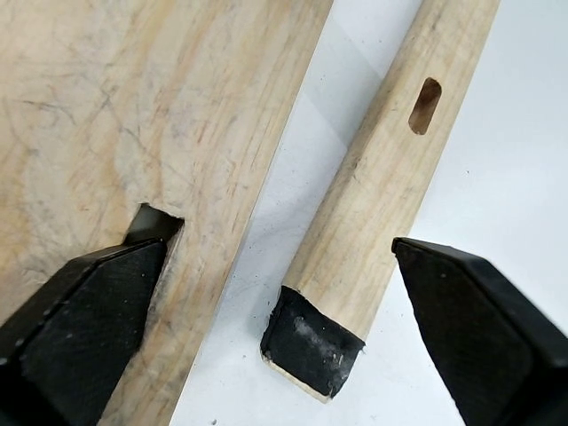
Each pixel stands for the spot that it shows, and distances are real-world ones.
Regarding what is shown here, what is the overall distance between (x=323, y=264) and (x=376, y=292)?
0.026 metres

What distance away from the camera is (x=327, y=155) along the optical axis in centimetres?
13.0

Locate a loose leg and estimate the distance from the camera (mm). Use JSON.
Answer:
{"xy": [382, 169], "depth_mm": 113}

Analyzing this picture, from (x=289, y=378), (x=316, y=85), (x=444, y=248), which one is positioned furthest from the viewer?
(x=316, y=85)

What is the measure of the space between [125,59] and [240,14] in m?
0.043

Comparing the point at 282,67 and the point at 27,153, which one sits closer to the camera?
the point at 27,153

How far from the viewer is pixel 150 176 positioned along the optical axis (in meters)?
0.088

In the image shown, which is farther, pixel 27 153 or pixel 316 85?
pixel 316 85

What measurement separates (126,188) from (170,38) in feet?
0.174

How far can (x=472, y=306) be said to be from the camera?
0.060 metres

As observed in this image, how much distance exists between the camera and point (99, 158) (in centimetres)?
8.5

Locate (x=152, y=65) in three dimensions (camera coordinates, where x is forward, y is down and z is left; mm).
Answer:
(90, -54, 43)

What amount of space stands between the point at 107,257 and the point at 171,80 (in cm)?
6.2

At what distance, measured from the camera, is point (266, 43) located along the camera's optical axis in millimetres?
101

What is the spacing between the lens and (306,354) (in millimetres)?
101

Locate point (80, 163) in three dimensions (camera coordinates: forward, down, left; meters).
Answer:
(0.083, -0.020, 0.062)

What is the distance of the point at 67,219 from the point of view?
0.082 meters

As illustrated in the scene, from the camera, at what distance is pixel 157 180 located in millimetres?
89
